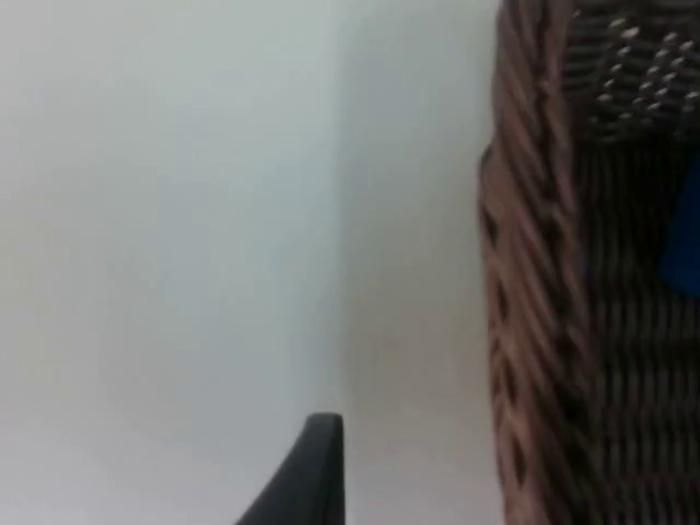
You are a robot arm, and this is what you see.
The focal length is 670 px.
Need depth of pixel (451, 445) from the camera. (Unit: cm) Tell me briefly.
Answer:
Its depth is about 21.8 centimetres.
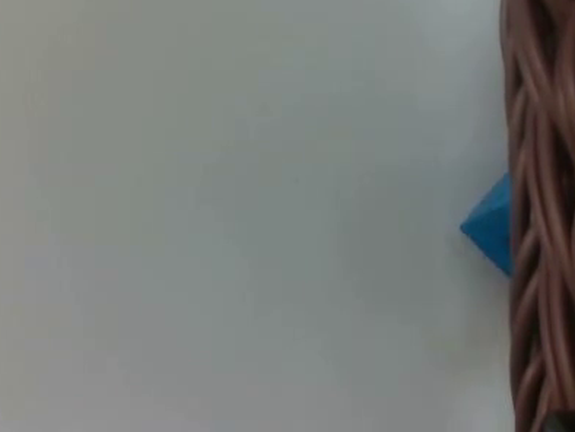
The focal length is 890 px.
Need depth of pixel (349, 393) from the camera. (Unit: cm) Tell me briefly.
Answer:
Its depth is about 38.4 centimetres.
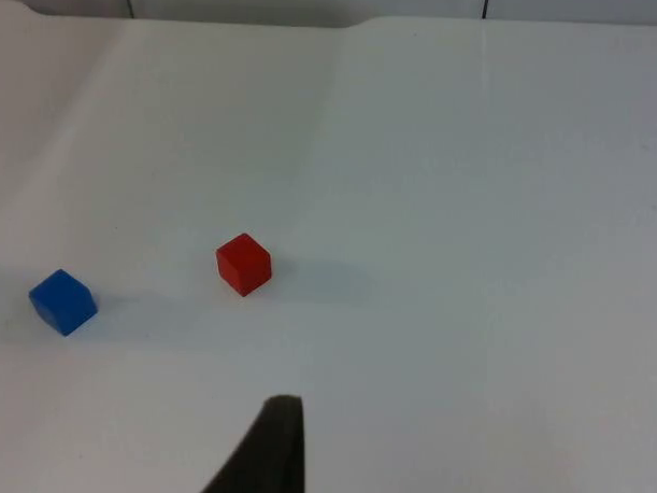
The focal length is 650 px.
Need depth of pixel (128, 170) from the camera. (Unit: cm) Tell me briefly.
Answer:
Its depth is about 58.6 centimetres.
